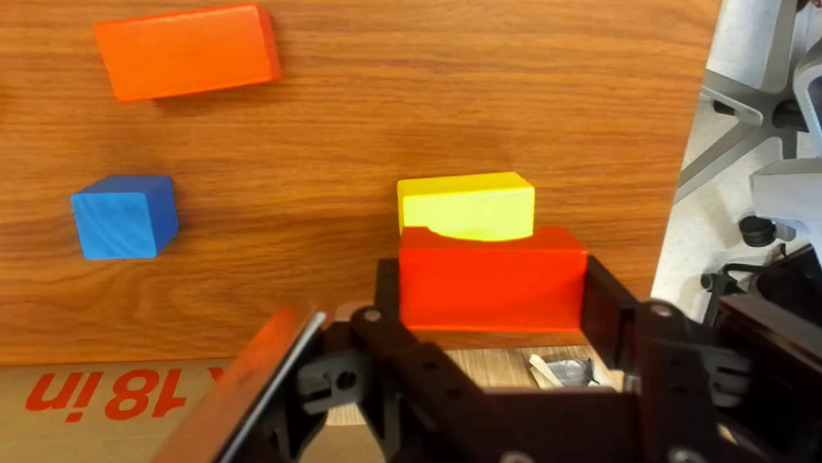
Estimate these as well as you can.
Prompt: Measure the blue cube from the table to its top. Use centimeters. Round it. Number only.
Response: 3

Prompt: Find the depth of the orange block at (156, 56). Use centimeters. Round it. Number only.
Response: 18

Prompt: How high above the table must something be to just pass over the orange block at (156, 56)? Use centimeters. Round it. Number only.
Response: 3

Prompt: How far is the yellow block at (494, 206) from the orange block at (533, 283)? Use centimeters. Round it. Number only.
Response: 6

